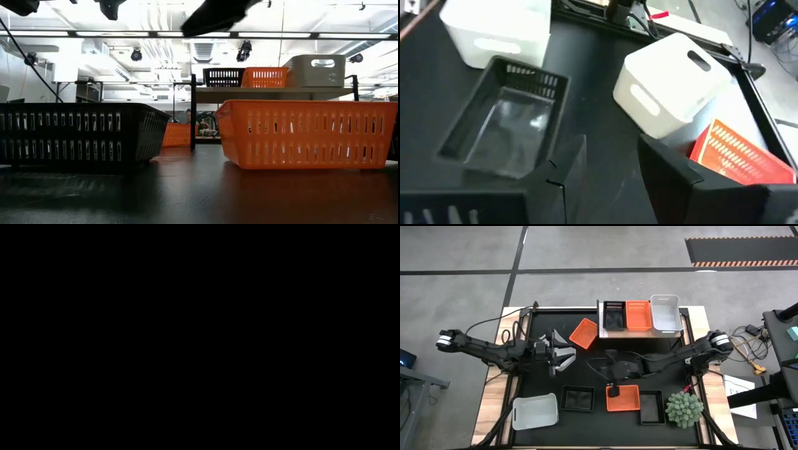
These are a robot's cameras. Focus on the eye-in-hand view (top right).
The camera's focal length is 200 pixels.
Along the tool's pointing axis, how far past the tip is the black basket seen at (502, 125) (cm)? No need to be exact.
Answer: roughly 17 centimeters
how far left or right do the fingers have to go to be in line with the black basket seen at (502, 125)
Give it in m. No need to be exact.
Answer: left 0.15 meters
